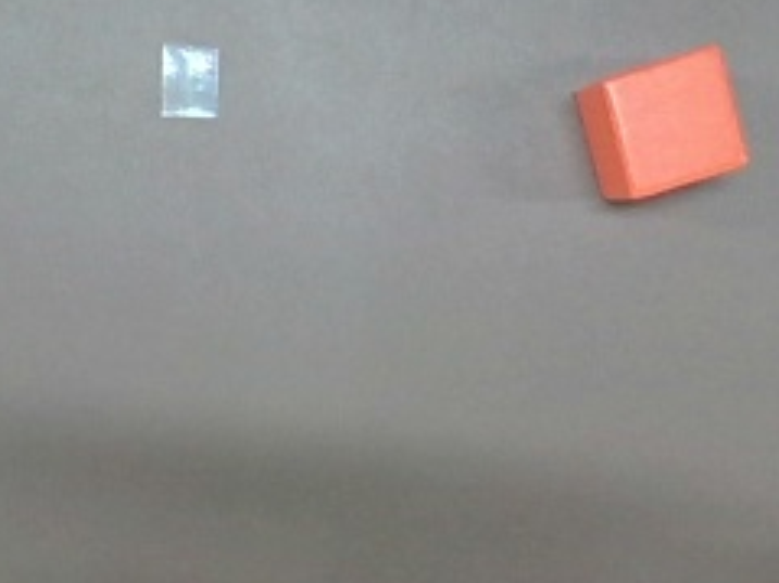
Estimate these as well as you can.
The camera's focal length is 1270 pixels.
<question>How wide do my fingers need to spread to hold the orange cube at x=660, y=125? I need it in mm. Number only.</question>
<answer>59</answer>
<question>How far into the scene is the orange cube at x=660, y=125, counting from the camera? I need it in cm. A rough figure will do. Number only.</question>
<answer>50</answer>
